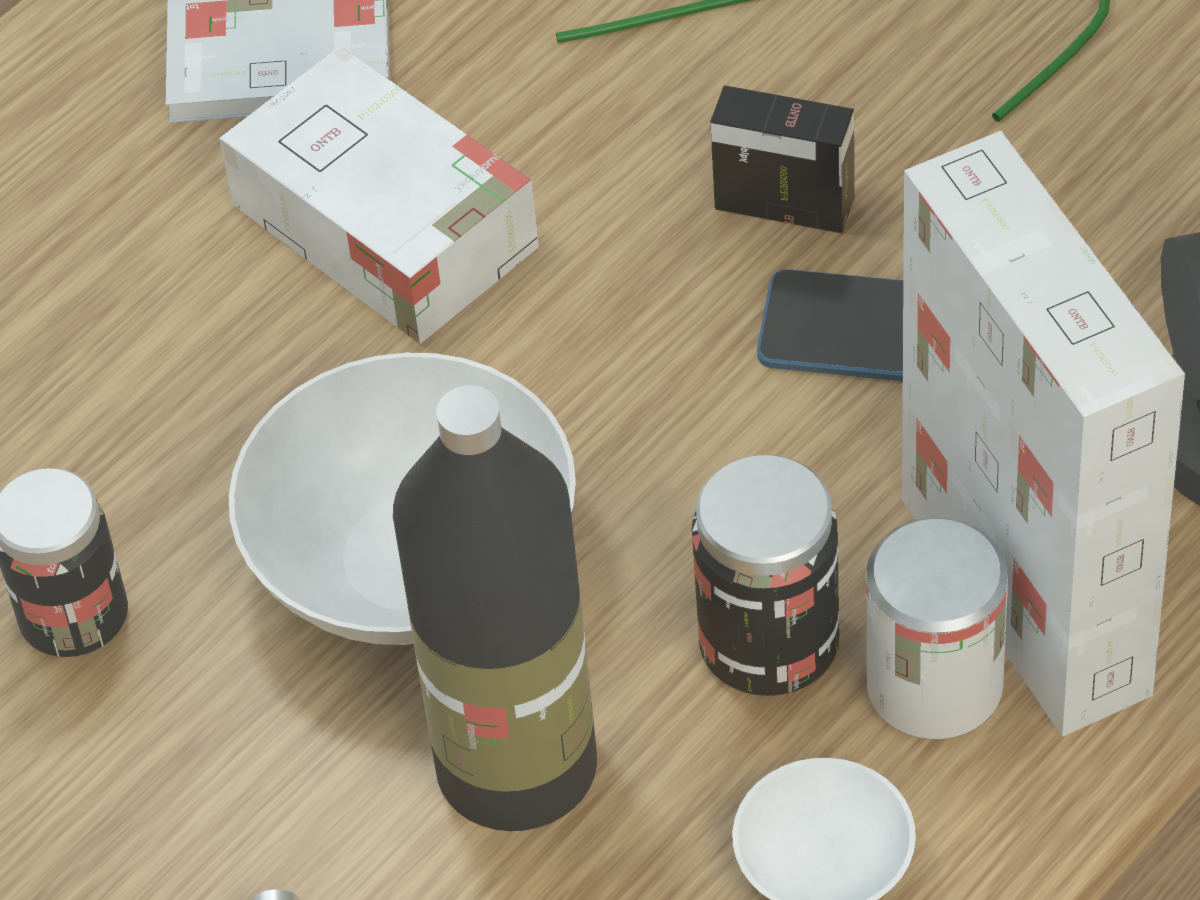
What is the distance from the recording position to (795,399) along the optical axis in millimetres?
2247

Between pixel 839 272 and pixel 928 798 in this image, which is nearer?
pixel 928 798

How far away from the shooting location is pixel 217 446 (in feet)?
7.38

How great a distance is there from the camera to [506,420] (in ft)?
7.21

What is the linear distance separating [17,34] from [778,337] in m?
0.55

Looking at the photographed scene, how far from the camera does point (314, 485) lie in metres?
2.21

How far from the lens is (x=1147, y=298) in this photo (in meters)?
2.28

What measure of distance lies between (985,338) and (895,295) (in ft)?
1.06

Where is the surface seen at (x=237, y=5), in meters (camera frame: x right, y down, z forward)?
(-0.227, -0.279, 2.440)

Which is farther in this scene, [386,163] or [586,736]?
[386,163]

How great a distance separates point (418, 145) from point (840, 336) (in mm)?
275

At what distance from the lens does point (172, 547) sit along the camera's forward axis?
7.246ft

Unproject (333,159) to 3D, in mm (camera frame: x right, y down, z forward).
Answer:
(-157, -171, 2296)

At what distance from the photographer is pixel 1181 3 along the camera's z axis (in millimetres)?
2418

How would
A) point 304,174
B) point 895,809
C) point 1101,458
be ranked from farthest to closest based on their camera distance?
point 304,174
point 895,809
point 1101,458

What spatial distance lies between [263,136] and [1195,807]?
1.14 metres

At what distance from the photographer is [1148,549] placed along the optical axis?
1.99 meters
